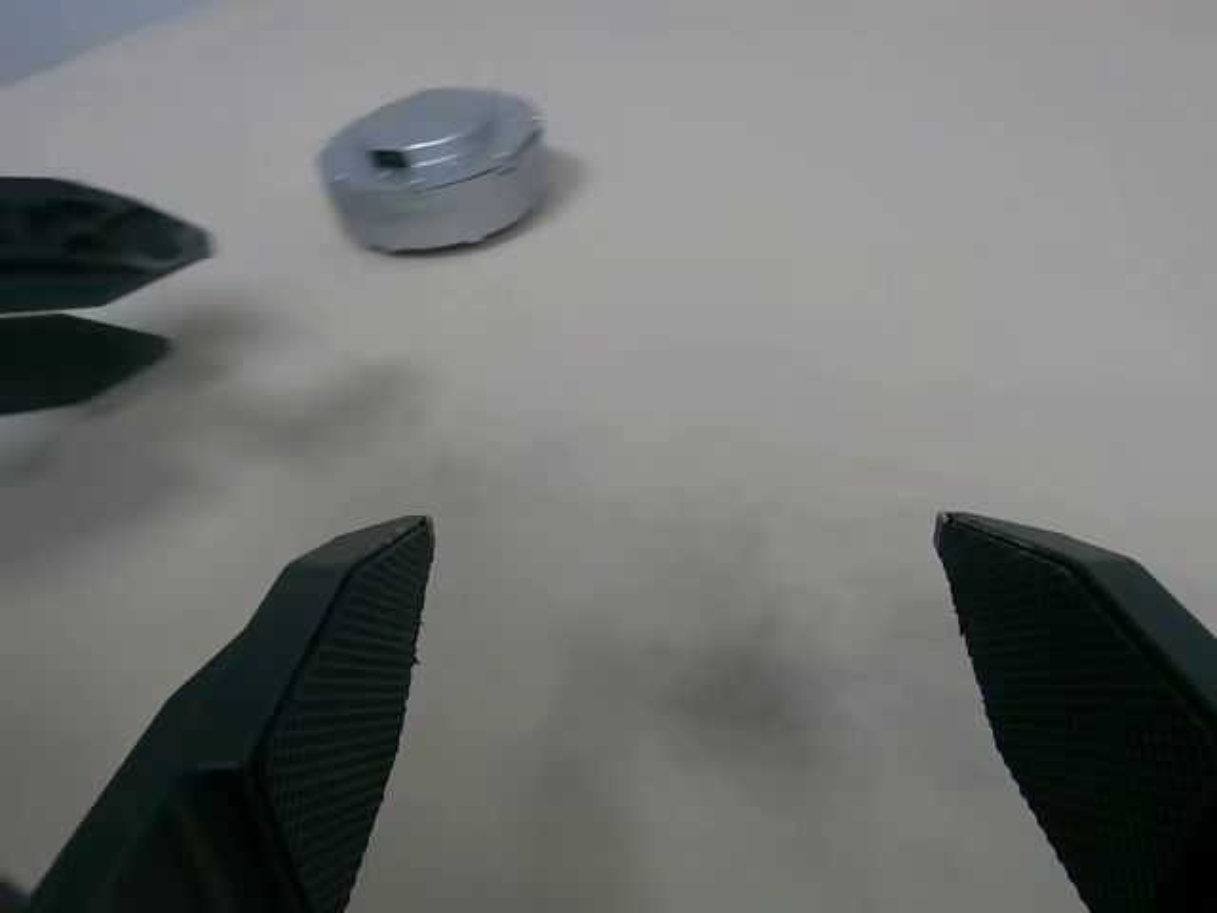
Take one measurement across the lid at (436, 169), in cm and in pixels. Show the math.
Actual span ≈ 8.5 cm
Endpoints: (326, 188), (545, 151)
Span in the image = √((545 - 326)² + (188 - 151)²) = 222 px
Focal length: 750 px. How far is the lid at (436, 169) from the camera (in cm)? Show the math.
Depth = focal length · actual span / span in the image = 750 · 8.5 / 222 = 28.7 cm
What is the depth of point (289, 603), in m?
0.071
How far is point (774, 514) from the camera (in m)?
0.180
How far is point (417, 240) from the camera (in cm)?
28.6
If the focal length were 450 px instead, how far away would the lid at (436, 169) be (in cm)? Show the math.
Depth = focal length · actual span / span in the image = 450 · 8.5 / 222 = 17.2 cm
